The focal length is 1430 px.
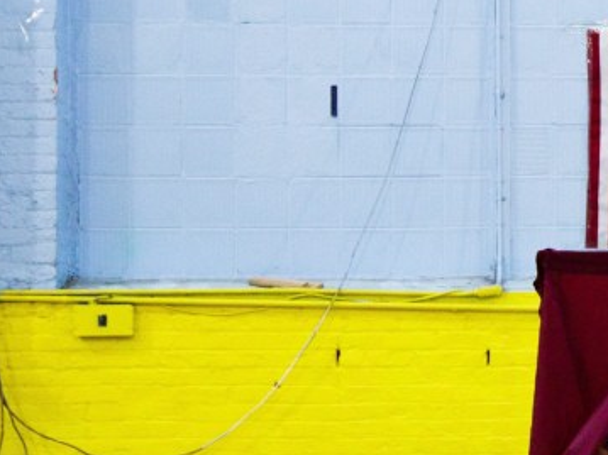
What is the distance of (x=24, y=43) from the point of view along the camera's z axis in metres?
7.20

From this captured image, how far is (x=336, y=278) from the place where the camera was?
719 centimetres

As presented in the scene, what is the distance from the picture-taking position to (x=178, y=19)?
24.1ft

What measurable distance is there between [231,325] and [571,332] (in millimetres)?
2593

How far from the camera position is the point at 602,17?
7192 millimetres

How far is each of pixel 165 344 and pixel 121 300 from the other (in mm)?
301

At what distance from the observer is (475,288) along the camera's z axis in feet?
23.2

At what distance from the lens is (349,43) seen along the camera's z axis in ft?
23.9

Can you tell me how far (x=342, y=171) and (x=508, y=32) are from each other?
42.9 inches

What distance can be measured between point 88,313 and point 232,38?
1561mm

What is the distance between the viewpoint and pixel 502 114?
7.16m

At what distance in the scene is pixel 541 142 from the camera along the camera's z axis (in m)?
7.18

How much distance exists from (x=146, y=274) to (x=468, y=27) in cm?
204

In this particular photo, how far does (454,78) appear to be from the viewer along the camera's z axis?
7.23 metres

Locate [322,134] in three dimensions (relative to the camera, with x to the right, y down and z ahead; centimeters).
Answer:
(10, -47, 726)

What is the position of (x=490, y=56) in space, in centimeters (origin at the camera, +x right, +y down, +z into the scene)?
(94, -86, 721)

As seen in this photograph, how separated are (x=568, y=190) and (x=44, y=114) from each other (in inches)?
103

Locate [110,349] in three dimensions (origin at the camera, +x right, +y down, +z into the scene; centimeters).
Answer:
(-94, 59, 705)
